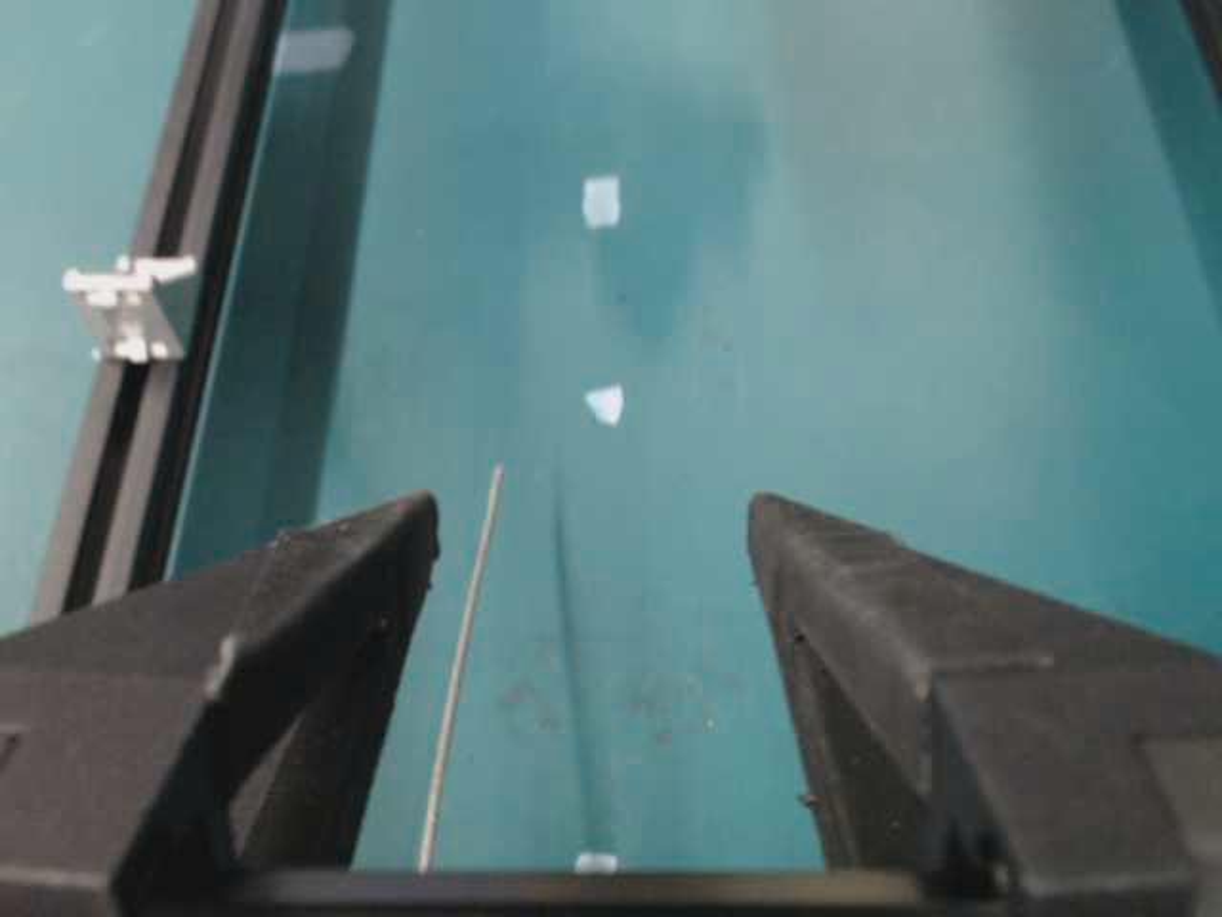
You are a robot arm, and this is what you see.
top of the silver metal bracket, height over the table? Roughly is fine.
6 cm
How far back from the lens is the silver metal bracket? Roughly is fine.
28 cm
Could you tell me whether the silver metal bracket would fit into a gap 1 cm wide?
No
